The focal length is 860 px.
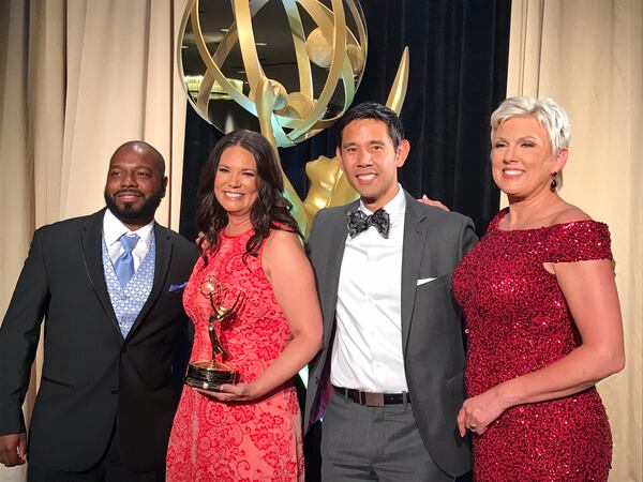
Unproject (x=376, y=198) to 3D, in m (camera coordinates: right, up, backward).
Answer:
(0.17, 0.13, -2.59)

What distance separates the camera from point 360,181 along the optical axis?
2561mm

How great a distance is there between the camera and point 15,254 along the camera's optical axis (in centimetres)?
452

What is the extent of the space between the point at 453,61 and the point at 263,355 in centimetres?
209

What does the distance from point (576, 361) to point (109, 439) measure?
146 centimetres

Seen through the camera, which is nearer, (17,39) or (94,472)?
(94,472)

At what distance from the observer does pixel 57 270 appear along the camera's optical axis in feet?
8.87

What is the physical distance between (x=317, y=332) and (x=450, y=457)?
51cm

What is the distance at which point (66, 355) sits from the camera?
8.83ft

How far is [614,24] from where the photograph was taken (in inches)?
148

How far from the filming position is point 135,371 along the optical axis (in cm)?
271

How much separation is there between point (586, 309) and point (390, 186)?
30.6 inches

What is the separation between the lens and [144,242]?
282cm

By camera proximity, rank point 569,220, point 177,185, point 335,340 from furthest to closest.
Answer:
point 177,185
point 335,340
point 569,220

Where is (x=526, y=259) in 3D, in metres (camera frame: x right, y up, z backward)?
(0.51, -0.05, -2.14)

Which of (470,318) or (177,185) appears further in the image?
(177,185)

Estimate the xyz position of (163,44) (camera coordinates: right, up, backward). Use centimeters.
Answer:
(-79, 98, -430)

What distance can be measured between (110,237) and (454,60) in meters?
1.96

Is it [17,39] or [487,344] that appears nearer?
[487,344]

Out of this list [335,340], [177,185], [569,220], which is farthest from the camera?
[177,185]

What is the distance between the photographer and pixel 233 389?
7.61 ft

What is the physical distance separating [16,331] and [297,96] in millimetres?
1660

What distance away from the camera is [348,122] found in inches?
103
